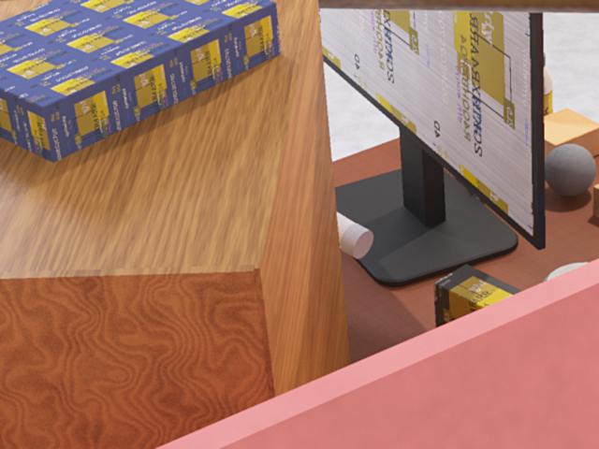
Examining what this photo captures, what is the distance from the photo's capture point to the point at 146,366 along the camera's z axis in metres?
0.944

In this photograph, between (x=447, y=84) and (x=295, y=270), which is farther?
(x=447, y=84)

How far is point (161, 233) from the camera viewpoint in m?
0.950

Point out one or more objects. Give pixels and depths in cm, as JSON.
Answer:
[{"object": "monitor", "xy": [453, 121], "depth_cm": 153.9}]

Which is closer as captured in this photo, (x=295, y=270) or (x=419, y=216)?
(x=295, y=270)

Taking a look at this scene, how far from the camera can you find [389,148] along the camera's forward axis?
189.8cm

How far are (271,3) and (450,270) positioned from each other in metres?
0.575

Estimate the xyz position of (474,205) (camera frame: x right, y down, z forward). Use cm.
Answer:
(19.6, -2.1, 174.2)

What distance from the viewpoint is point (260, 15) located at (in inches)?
44.65

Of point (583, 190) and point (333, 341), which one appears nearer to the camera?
point (333, 341)

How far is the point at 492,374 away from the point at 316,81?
0.434 metres

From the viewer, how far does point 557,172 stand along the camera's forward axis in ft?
5.672

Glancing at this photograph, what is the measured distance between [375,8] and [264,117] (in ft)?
0.966

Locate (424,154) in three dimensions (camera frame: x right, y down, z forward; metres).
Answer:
(0.134, -0.075, 1.666)

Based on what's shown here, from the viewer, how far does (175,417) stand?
3.156 feet

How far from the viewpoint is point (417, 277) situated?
163.0 cm

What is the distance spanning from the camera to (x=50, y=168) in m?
1.036

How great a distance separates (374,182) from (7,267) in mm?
917
